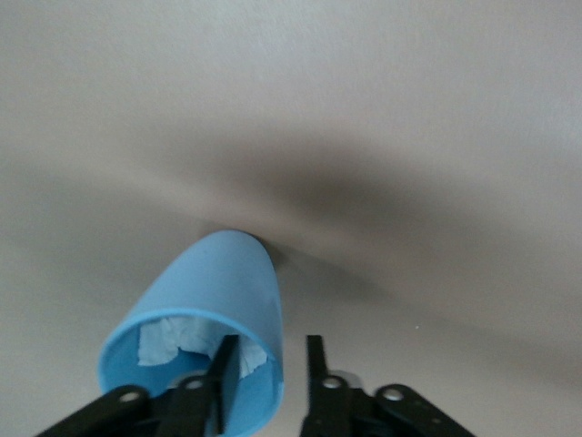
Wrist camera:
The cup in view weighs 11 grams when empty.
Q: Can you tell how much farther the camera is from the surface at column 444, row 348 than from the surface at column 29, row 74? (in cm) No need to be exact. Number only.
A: 7
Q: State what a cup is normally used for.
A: A cup is normally used for holding drinks.
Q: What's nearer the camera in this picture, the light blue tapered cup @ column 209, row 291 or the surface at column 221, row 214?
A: light blue tapered cup @ column 209, row 291
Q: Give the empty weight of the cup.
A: 11 grams
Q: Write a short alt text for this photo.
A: A black robotic gripper reaches toward a blue cup with crumpled white material inside, against a plain pale surface.
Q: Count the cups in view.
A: One cup
